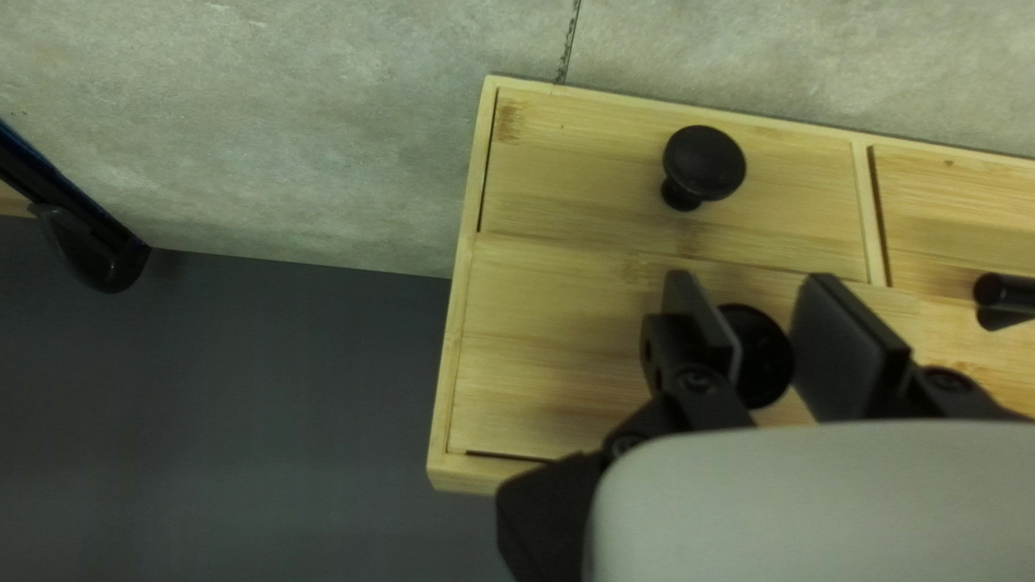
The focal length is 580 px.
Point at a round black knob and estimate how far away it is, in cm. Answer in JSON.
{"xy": [768, 361], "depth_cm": 16.4}
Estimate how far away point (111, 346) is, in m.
0.463
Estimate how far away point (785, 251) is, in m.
0.224
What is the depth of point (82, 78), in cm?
27.8
